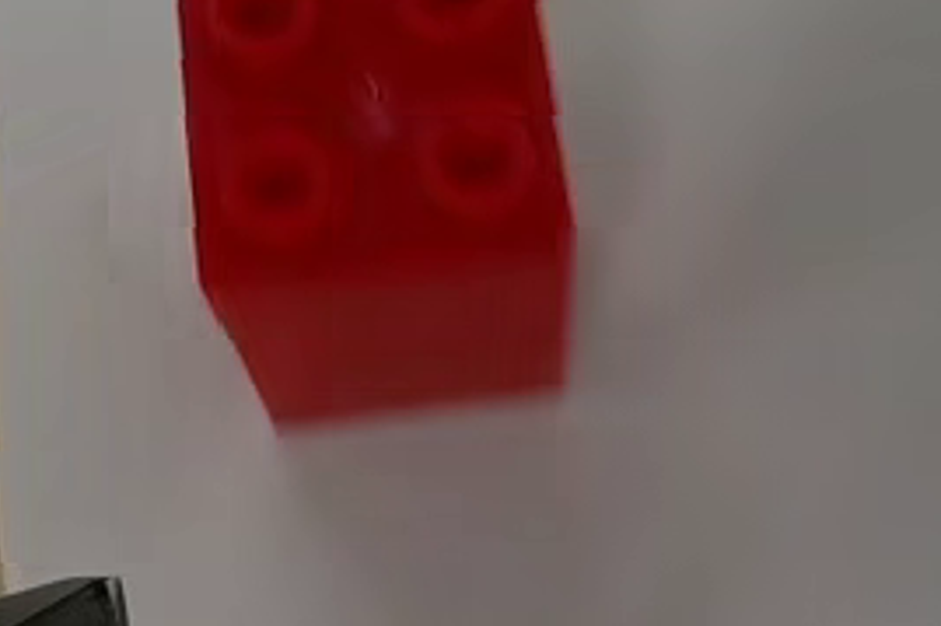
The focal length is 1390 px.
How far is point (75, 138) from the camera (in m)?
0.156
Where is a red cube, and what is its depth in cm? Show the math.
Pixel: (376, 173)
Opposite edges: (192, 205), (563, 159)
Apparent size = sqrt((563 - 192)^2 + (205 - 159)^2) = 374 px
Real size: about 3.0 cm
Distance from the camera = focal length * real size / apparent size = 1390 * 3.0 / 374 = 11.1 cm
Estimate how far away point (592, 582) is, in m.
0.144
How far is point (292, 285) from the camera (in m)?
0.112
